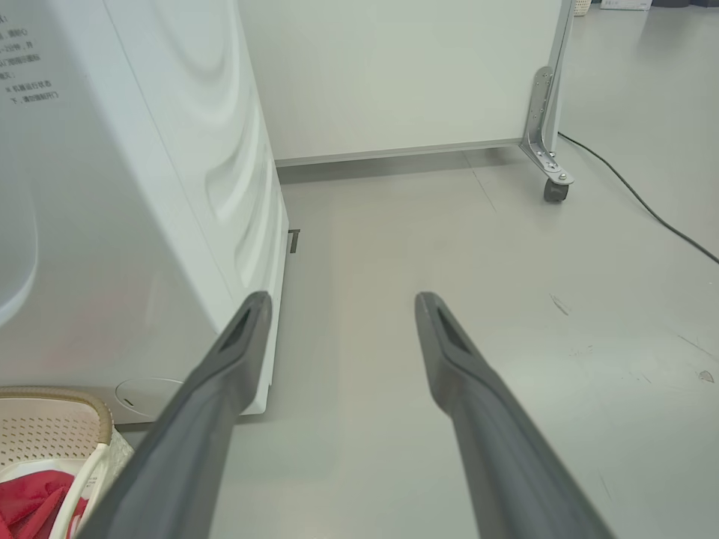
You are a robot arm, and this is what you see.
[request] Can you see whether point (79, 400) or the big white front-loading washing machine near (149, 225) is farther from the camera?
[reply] point (79, 400)
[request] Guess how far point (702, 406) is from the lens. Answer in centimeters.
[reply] 47.2 cm
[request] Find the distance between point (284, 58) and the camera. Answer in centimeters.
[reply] 77.9 cm
